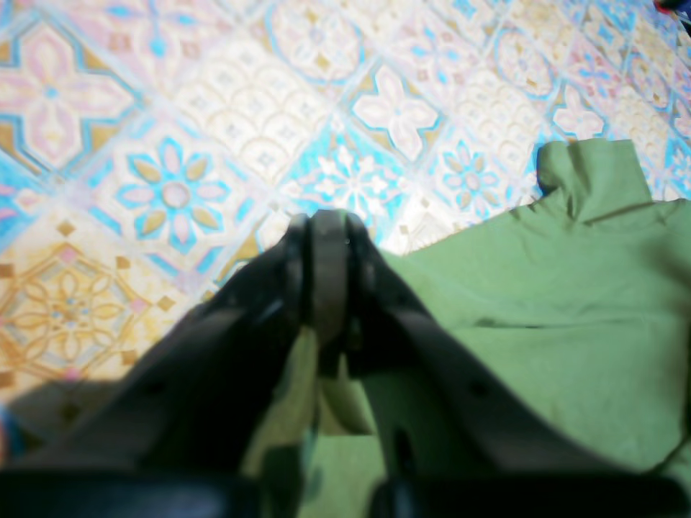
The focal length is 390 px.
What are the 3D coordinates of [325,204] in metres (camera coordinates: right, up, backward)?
(-0.014, 0.038, -0.277)

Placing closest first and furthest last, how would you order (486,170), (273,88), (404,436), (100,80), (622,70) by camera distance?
(404,436)
(100,80)
(273,88)
(486,170)
(622,70)

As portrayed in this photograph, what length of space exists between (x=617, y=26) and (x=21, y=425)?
76.7 centimetres

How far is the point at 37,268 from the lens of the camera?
0.631 ft

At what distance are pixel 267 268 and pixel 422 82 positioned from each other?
12.67 inches

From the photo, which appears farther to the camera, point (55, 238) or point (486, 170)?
point (486, 170)

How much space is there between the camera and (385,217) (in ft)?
0.980

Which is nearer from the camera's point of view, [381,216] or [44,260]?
[44,260]

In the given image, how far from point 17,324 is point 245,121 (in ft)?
0.589

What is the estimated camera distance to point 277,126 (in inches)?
10.97

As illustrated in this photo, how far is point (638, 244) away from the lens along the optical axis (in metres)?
0.426

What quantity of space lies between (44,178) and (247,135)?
4.79 inches

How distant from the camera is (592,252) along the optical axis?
1.283 ft

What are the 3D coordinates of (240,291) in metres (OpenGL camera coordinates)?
(-0.024, -0.007, -0.087)

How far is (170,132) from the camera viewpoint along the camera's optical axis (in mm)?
243

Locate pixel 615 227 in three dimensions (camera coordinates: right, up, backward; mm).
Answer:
(277, 32, -416)

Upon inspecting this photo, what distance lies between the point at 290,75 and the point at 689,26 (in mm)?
758

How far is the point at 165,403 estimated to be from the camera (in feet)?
0.193

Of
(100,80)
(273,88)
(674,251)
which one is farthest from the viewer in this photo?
(674,251)

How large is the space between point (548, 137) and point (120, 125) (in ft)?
1.308

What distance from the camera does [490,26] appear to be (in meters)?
0.428

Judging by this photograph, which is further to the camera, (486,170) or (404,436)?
(486,170)

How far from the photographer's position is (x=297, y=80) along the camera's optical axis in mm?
297
